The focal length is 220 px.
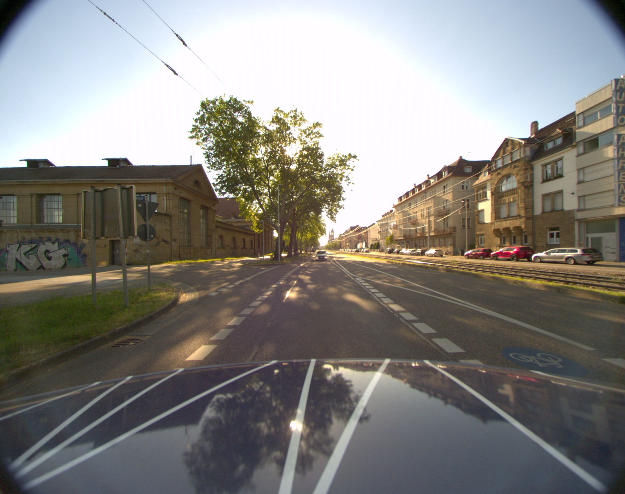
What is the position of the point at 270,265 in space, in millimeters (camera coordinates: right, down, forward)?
(-3939, 1458, 20149)

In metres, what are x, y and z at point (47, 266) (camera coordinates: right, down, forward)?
(-20.80, 1.34, 17.14)

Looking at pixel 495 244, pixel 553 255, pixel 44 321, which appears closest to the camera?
pixel 44 321

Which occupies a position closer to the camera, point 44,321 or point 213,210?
point 44,321

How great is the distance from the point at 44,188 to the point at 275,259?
23236 millimetres

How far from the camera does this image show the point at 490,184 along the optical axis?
33.5 m

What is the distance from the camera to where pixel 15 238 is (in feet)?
56.1

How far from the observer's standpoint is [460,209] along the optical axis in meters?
42.5

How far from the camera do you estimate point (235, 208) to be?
5545 cm

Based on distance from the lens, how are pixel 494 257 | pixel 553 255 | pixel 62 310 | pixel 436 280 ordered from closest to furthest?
pixel 62 310, pixel 436 280, pixel 553 255, pixel 494 257

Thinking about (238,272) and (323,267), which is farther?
(323,267)

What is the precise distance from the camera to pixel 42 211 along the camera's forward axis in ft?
71.7

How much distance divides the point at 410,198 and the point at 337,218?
3442cm

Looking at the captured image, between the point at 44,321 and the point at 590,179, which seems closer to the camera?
the point at 44,321

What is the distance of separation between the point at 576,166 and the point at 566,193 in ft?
8.75

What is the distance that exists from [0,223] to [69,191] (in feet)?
27.5

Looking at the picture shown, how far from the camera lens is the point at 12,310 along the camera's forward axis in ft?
15.7

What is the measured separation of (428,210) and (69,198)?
174 feet

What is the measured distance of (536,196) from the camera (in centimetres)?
2645

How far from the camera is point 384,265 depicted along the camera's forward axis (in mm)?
19290

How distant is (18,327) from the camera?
423 cm

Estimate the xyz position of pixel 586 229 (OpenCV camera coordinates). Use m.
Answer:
(27.20, -1.95, 21.89)

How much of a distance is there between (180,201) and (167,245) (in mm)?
5331
